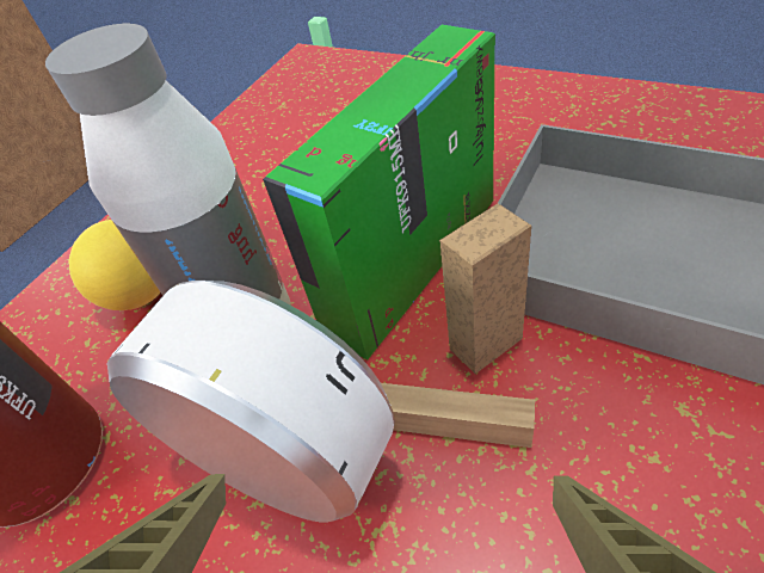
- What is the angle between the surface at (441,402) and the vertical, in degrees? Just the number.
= 90
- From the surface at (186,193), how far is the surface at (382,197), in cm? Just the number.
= 6
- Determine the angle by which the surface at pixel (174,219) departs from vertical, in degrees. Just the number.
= 0
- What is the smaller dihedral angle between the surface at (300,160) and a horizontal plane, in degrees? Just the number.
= 0
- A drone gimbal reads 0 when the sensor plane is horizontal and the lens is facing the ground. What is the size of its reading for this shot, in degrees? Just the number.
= 42
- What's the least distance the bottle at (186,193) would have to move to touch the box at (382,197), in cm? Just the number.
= 2
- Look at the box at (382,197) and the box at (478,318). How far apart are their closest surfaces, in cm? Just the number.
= 3
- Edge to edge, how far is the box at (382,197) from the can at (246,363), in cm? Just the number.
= 3
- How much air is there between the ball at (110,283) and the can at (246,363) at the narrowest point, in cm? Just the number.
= 6
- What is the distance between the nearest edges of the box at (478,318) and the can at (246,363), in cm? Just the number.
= 4
